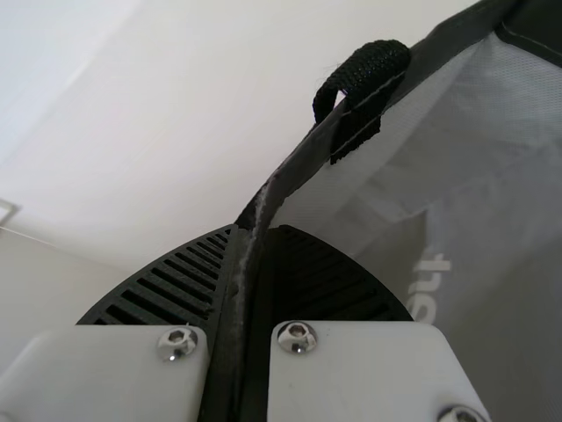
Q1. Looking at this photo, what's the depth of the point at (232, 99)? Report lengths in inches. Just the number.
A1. 15.5

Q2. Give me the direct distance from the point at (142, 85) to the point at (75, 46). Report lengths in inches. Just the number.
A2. 2.8

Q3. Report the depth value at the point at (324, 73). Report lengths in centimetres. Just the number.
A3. 37.5

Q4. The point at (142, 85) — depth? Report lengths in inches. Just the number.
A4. 14.9

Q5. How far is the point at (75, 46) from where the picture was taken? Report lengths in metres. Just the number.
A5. 0.344

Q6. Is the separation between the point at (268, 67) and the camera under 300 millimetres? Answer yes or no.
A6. No

